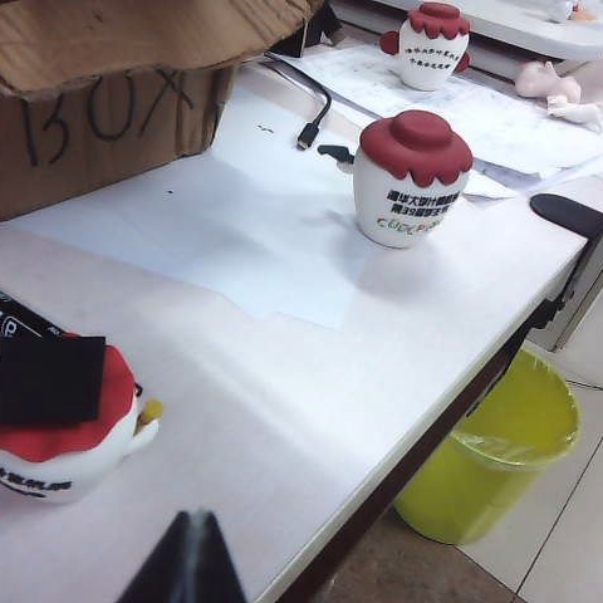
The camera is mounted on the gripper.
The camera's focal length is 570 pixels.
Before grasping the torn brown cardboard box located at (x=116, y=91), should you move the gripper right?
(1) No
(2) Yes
(1)

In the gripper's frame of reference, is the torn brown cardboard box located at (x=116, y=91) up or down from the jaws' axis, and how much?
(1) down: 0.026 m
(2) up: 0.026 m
(2)

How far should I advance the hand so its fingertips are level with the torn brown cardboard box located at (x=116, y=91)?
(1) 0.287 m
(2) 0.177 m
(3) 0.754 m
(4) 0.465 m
(1)

